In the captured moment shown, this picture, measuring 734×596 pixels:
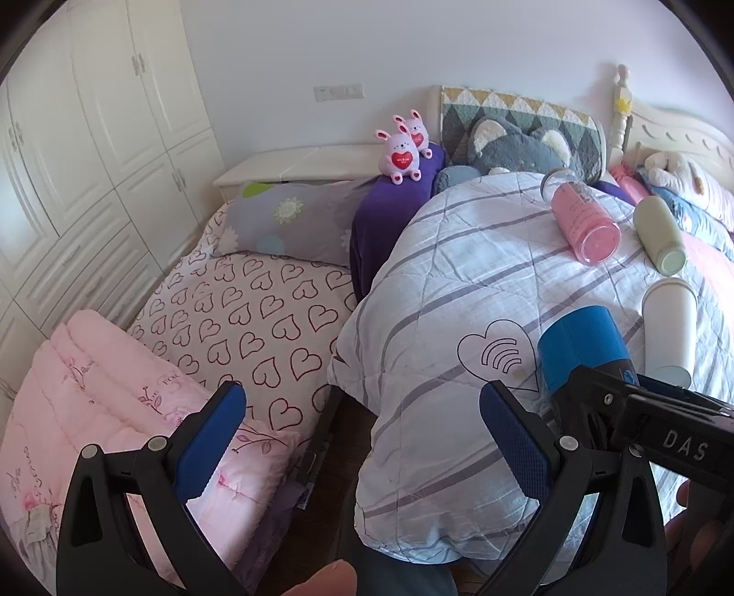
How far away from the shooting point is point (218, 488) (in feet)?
1.15

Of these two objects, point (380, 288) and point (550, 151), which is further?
point (550, 151)

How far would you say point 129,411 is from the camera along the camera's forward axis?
0.40 m

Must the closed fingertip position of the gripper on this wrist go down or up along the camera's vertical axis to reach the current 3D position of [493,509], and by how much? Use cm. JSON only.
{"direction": "down", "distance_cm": 10.1}

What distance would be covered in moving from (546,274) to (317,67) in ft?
4.66

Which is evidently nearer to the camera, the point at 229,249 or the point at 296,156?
the point at 229,249

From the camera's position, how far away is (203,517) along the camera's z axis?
0.30 metres

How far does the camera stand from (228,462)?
15.30 inches

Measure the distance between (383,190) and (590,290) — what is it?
56.4cm

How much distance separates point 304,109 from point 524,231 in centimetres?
141.2

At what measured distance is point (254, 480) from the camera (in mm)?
397

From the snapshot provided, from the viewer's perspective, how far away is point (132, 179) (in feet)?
3.50

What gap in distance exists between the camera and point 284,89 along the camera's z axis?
1.16m

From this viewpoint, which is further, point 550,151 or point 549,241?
point 550,151

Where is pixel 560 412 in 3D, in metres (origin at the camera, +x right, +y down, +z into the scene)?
(0.120, 0.067, 0.129)

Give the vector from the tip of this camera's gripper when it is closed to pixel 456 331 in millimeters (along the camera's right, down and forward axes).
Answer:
(76, -11, 83)

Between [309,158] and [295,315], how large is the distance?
33.80 inches

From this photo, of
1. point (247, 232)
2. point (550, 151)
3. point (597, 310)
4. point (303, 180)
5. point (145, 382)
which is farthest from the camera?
point (303, 180)

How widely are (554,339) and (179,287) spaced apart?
48.80 inches

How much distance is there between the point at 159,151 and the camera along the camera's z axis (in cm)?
116.9

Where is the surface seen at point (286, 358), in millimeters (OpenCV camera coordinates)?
(-199, 154, 734)

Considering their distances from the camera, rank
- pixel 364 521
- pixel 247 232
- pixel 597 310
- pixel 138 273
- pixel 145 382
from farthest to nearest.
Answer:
pixel 138 273, pixel 247 232, pixel 145 382, pixel 364 521, pixel 597 310

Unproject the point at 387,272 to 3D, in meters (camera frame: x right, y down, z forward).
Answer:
(0.028, -0.031, 0.293)

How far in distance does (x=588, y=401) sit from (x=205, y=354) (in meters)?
0.91

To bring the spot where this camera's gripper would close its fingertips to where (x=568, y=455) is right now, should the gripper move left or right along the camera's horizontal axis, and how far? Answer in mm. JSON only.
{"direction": "right", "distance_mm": 60}

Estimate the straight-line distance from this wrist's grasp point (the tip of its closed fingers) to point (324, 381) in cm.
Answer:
58.2

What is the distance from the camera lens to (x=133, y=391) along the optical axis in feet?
1.54
